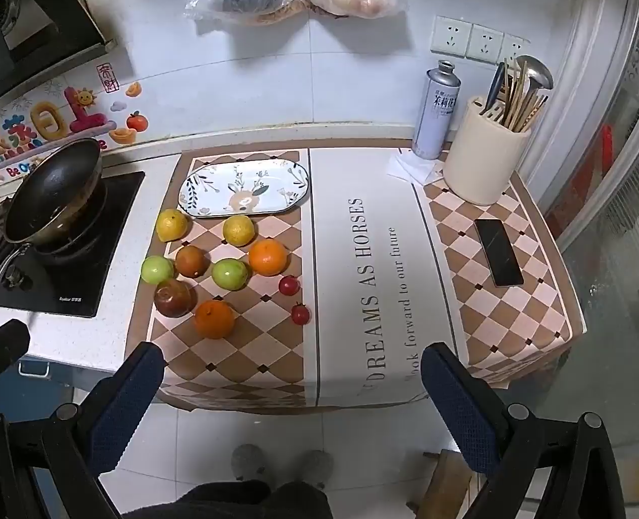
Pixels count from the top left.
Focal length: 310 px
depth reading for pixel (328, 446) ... 1.024 m.
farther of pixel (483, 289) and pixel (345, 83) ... Pixel (345, 83).
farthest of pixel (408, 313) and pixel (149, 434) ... Pixel (149, 434).
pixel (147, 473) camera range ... 0.904 m.
